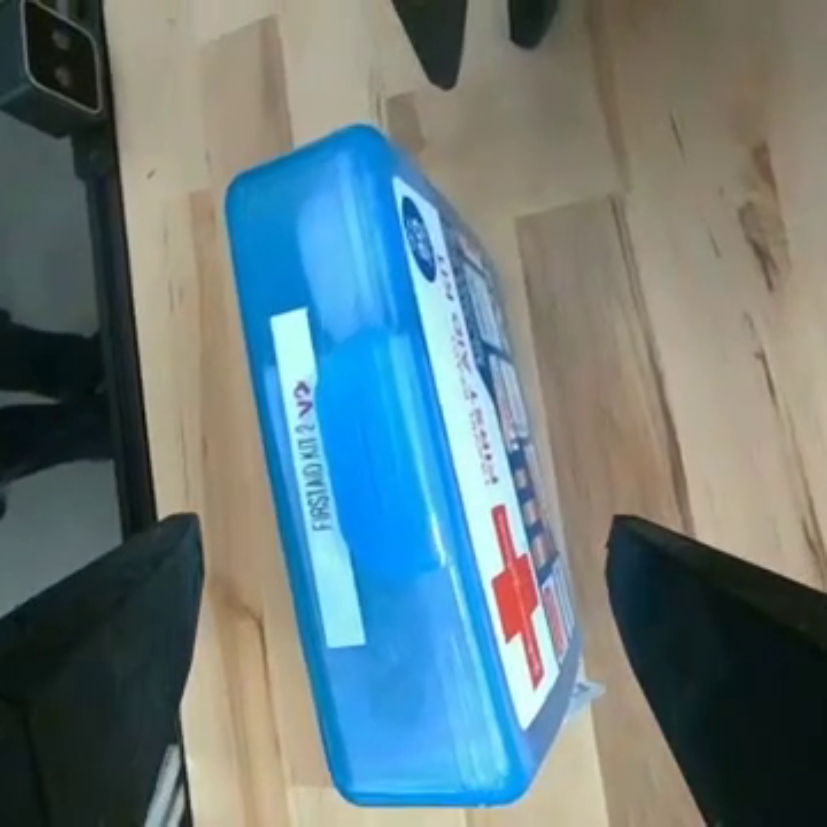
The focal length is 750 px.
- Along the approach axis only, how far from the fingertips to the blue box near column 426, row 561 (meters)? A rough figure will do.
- 0.04 m
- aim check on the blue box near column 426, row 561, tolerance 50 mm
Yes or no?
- Yes
